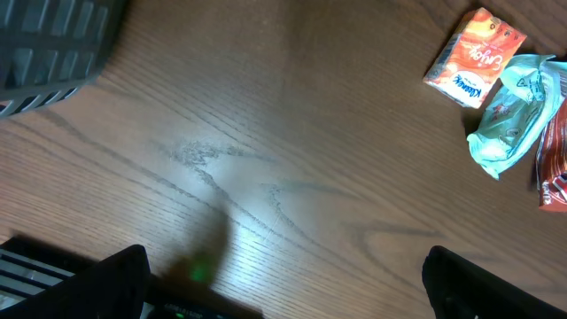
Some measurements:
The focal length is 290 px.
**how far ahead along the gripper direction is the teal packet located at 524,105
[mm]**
Estimated 194 millimetres.

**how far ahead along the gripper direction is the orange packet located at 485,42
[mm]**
Estimated 202 millimetres.

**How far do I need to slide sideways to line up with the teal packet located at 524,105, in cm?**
Around 22.6 centimetres to the right.

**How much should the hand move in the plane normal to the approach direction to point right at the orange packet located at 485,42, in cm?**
The gripper should go 17.7 centimetres to the right and 5.4 centimetres up.

